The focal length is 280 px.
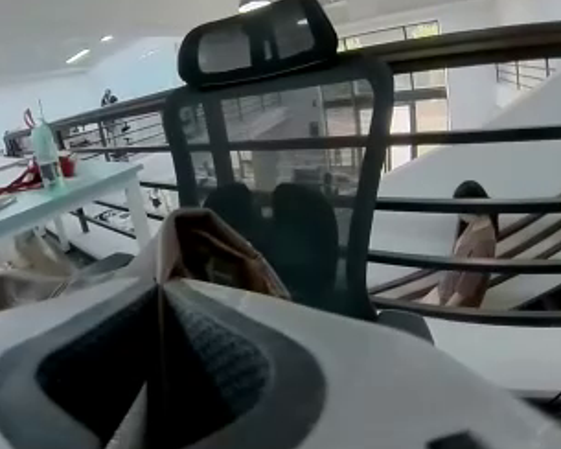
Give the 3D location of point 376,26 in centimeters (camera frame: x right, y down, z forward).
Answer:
(202.5, -333.5, 450.0)

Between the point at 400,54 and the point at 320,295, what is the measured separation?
52.9 cm

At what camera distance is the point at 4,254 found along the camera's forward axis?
1553 mm

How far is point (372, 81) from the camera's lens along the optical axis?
18.98 inches

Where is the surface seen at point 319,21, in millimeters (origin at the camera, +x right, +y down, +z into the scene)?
(97, -346, 434)

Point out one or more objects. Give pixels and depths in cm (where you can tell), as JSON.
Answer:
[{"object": "chair", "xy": [287, 161], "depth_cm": 57.7}, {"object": "bag", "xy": [205, 243]}]

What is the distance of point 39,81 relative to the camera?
308.8 centimetres

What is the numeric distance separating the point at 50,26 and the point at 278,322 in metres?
3.892

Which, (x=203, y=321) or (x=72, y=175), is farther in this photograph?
(x=72, y=175)

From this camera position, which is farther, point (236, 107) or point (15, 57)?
point (15, 57)

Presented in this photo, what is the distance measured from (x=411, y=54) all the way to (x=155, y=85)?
535.0 cm

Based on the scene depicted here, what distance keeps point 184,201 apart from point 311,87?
1.288 feet

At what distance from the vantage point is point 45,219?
2.143 feet

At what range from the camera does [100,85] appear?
388.5 cm

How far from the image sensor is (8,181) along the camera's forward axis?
0.833 m

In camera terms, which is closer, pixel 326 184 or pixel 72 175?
pixel 326 184

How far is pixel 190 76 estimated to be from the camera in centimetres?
54.9

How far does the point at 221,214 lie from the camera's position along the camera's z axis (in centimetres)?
64.3
